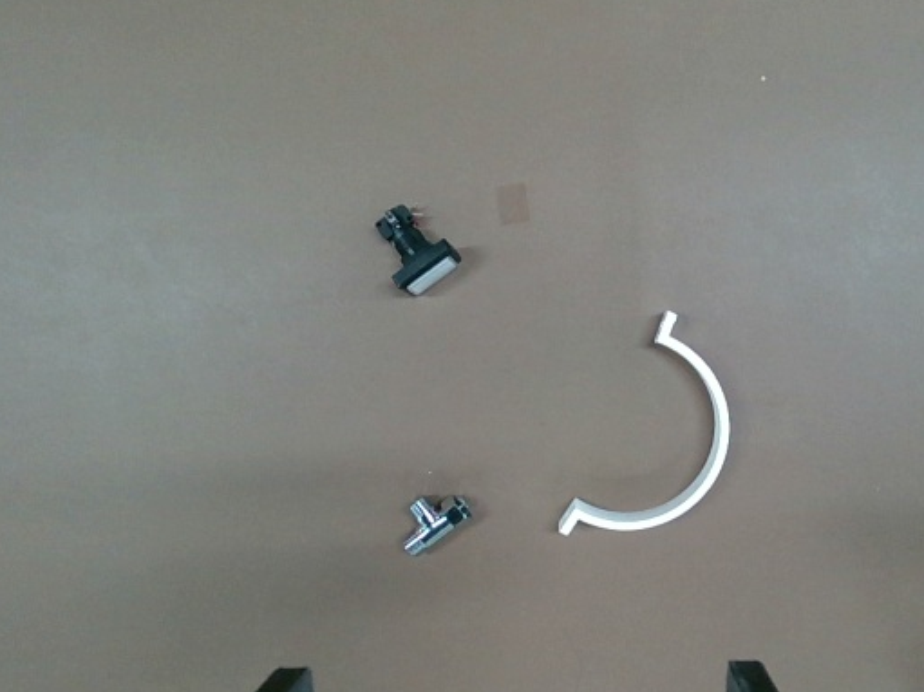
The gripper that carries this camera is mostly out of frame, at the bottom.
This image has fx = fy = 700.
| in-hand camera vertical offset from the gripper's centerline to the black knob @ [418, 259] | 148 mm up |
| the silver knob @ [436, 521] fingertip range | 408 mm |
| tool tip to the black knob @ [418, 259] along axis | 381 mm |
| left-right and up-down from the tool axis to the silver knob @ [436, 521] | 95 mm left, then 56 mm down |
